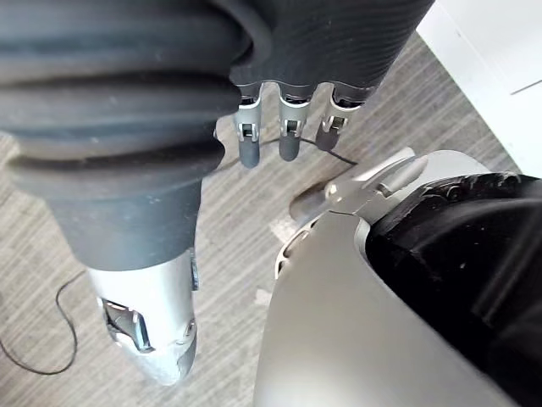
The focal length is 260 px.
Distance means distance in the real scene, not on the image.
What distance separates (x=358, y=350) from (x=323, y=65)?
74 mm

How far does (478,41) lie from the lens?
413 mm

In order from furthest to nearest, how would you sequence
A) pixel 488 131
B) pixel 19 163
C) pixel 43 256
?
1. pixel 43 256
2. pixel 488 131
3. pixel 19 163

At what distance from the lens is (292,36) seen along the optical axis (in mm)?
61

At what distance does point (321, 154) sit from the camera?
22.89 inches

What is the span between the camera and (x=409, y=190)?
13.8 centimetres

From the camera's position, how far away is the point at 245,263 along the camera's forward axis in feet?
2.146

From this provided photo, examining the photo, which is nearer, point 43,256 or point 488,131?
point 488,131

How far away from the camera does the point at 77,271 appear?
0.714 metres

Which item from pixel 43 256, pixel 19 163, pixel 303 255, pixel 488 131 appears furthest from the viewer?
pixel 43 256

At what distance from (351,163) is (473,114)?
248 mm

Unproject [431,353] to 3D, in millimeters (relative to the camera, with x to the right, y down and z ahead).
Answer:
(24, 20, 36)

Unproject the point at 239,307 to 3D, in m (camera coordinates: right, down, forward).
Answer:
(-0.067, 0.248, 0.672)

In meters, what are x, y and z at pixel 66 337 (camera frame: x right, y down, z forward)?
(-0.582, 0.366, 0.745)

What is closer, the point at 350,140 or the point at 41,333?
the point at 350,140

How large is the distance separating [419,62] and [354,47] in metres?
0.583

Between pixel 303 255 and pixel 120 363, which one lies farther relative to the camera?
pixel 120 363

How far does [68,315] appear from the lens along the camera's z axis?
73.4 cm

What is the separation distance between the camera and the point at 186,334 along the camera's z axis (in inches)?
2.47

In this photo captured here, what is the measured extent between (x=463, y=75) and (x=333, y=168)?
0.285 meters

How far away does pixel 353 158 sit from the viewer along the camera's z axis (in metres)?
0.548

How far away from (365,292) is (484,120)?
2.085 ft

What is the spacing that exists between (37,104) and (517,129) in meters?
0.651
